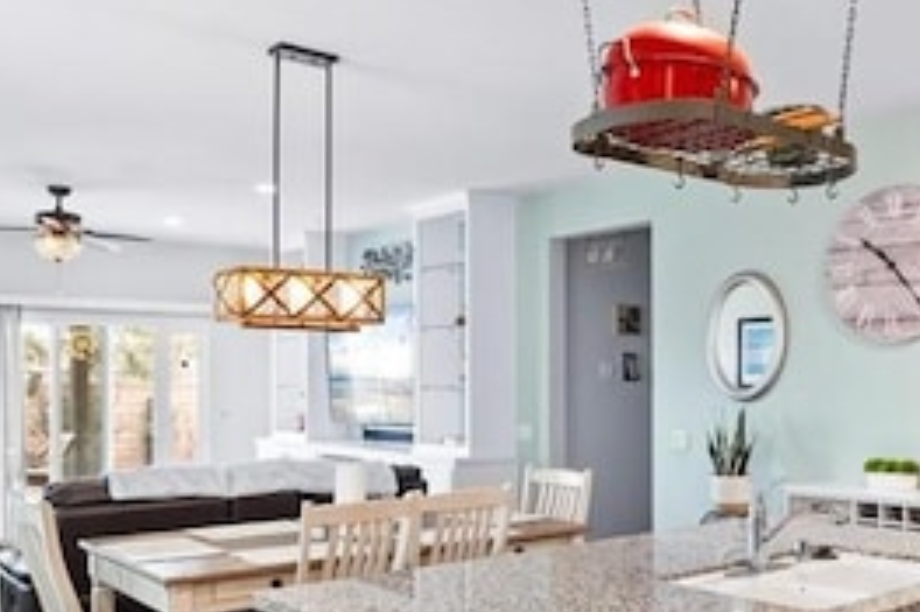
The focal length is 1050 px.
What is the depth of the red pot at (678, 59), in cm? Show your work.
Edge pixels: (597, 81), (758, 84)
Actual size ≈ 31.4 cm
Size in pixels = √((758 - 597)² + (84 - 81)²) = 161 px
Distance from the camera = focal length × actual size / size in pixels = 1050 × 31.4 / 161 = 204.8 cm
